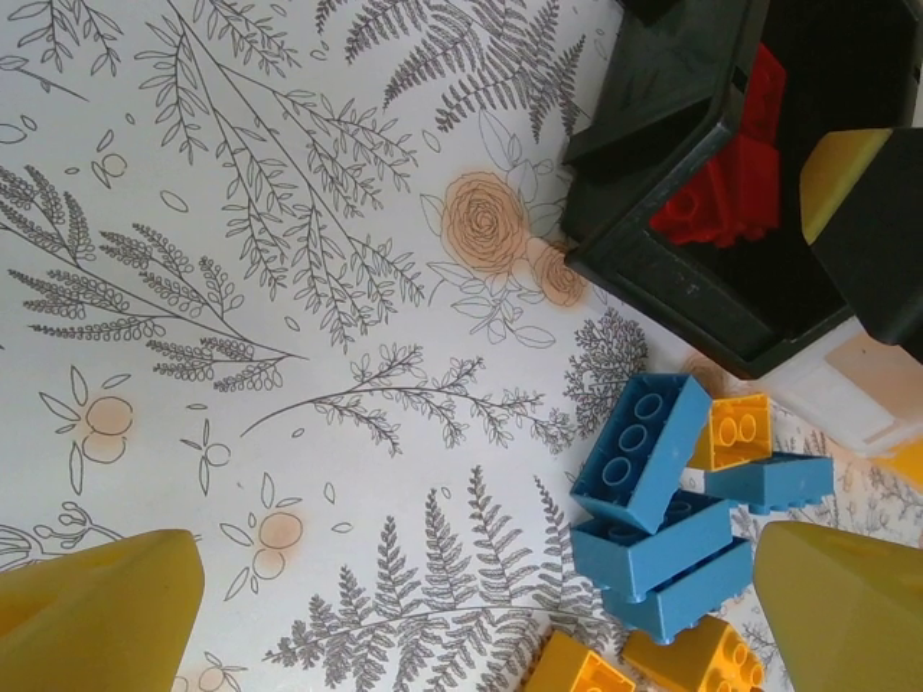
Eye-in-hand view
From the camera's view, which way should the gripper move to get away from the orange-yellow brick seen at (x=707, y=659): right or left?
left
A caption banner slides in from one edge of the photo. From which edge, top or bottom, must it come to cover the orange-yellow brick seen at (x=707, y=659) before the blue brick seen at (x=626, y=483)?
bottom
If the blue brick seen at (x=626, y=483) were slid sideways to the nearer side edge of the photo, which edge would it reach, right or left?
right
